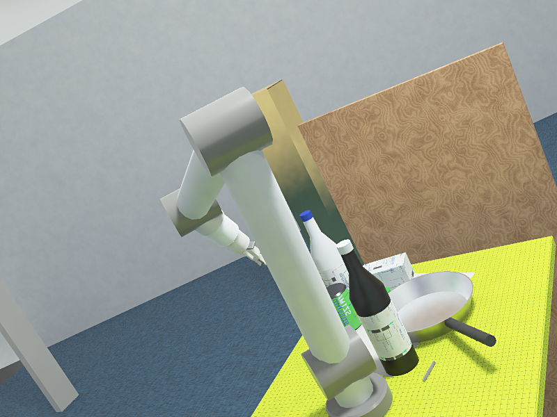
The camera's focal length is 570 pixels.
the box at (392, 270) minus the bottle at (378, 315) depth (feet)	1.2
point (375, 212) minus the pan at (436, 306) depth (feet)	1.6
point (556, 376) minus point (341, 296) depth (feet)	1.4
